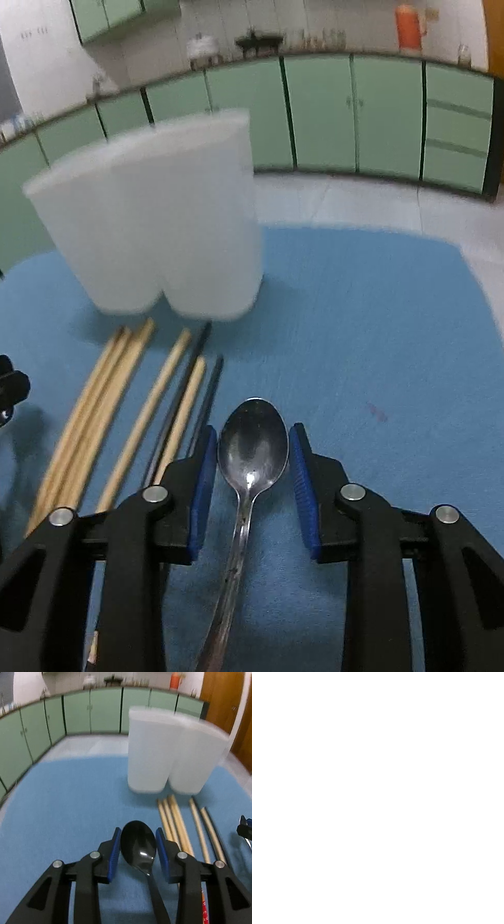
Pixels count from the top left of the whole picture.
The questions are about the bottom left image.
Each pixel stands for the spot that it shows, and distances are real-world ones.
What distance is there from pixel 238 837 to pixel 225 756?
7.742 feet

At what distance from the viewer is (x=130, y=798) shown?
0.21 meters

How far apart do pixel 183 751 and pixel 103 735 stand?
199.0cm

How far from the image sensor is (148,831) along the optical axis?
0.12 meters

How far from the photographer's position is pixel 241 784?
1137mm

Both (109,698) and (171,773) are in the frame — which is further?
(109,698)

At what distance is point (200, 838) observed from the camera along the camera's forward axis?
0.503ft

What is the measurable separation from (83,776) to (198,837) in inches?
9.19

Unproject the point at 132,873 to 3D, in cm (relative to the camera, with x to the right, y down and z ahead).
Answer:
(0.6, 8.7, 12.8)

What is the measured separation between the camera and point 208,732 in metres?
0.12

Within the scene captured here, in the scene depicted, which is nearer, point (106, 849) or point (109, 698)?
point (106, 849)

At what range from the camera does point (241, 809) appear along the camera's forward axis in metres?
0.19

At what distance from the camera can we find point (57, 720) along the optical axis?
58.95 inches

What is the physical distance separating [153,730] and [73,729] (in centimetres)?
219.8

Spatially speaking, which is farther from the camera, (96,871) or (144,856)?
(144,856)

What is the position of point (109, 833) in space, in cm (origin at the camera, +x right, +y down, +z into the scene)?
(-2.3, 4.7, 16.5)

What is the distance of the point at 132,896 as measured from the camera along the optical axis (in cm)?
11.0
